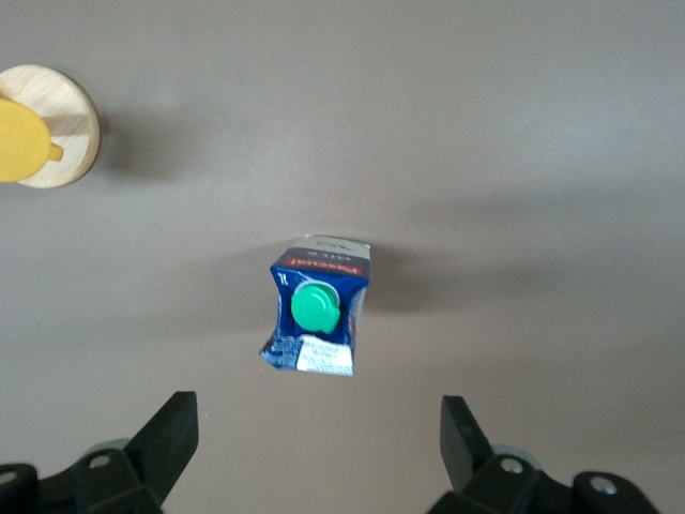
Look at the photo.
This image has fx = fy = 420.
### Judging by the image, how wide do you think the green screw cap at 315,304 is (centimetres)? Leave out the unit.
3.3

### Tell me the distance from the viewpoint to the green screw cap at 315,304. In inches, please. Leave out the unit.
11.2

